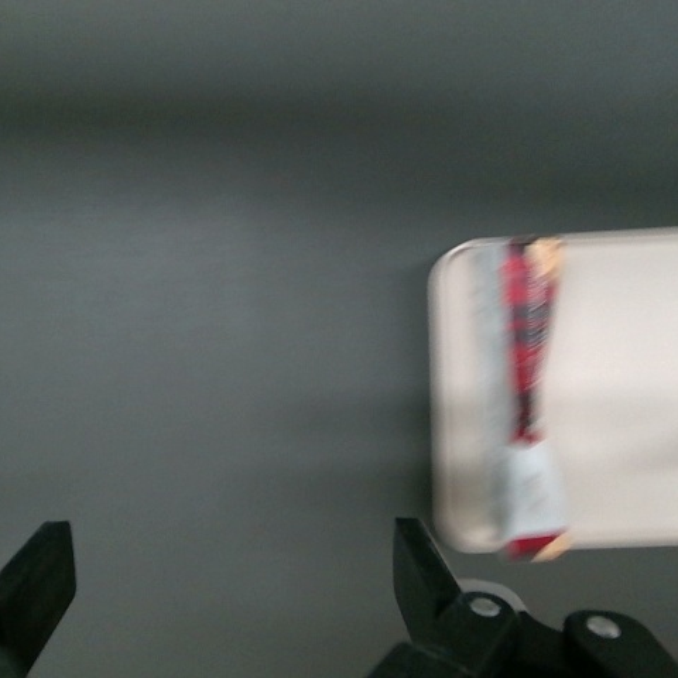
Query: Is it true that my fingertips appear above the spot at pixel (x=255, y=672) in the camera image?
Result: Yes.
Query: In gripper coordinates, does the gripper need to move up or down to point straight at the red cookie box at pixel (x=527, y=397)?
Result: For pointing at the red cookie box at pixel (x=527, y=397), the required vertical shift in the tool frame is down.
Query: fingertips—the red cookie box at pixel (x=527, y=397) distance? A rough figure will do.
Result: Measured from the fingertips, the red cookie box at pixel (x=527, y=397) is 369 millimetres away.
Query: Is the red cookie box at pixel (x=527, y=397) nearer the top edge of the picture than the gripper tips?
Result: Yes.
